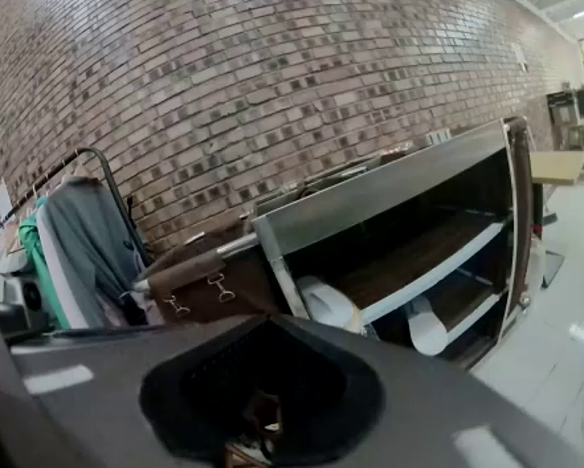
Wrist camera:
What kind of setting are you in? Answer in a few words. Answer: Indoors, beside a brick wall
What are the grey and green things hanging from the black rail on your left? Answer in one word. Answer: Clothes
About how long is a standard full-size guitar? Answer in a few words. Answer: About one metre
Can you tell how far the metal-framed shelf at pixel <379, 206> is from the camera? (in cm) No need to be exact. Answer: Approx. 36 cm
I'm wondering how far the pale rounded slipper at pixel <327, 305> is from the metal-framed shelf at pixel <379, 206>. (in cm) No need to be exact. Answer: Approx. 26 cm
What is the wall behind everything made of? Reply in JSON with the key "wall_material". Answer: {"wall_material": "brick"}
